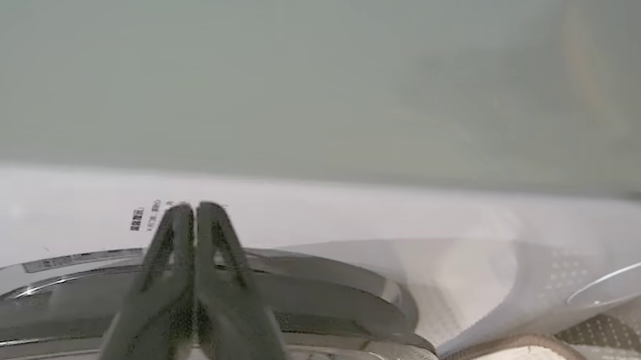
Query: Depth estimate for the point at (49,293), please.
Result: Roughly 23.3 cm from the viewpoint.
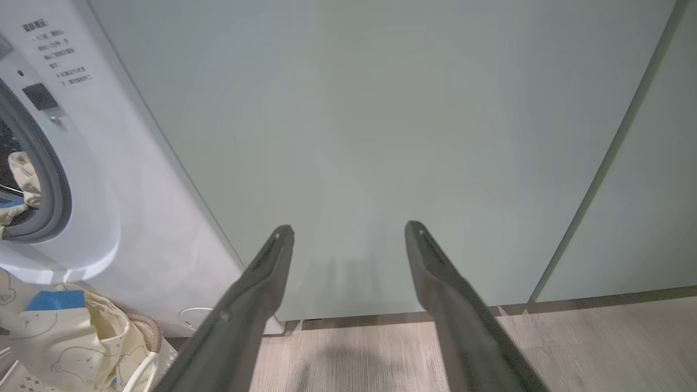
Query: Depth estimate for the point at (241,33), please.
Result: Roughly 18.4 cm from the viewpoint.
